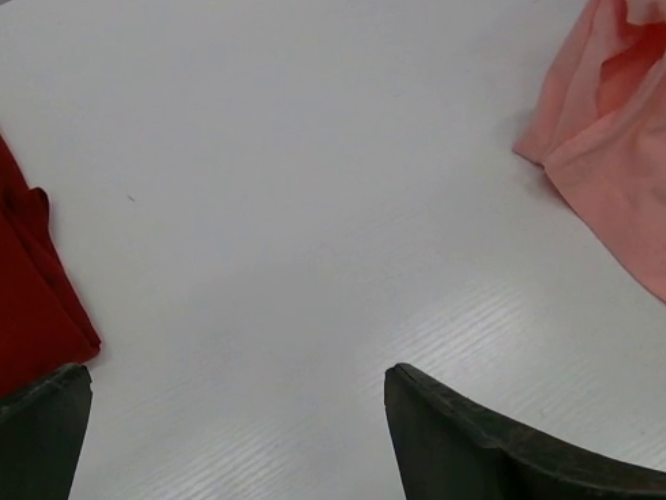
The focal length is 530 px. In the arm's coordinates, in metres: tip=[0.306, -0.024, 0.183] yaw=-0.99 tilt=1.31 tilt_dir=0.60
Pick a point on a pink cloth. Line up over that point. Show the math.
Pink cloth: pixel (609, 130)
Where the gripper would land: (273, 462)
Error right in the image ≈ 0.224 m
Error up in the image ≈ 0.199 m
Image right, in the arm's axes = (cos(yaw), sin(yaw)) = (cos(-0.99), sin(-0.99)) = (0.549, -0.836)
Image up, in the arm's axes = (-sin(yaw), cos(yaw)) = (0.836, 0.549)
Move = error right · image right + error up · image up = 0.224 · (0.549, -0.836) + 0.199 · (0.836, 0.549) = (0.289, -0.078) m
Goal = tip + move = (0.306, -0.024) + (0.289, -0.078) = (0.595, -0.102) m
Distance to move = √(0.289² + (-0.078)²) = 0.299 m
Lined up to begin with (within 0.02 m)? 0.299 ≥ 0.02, so no
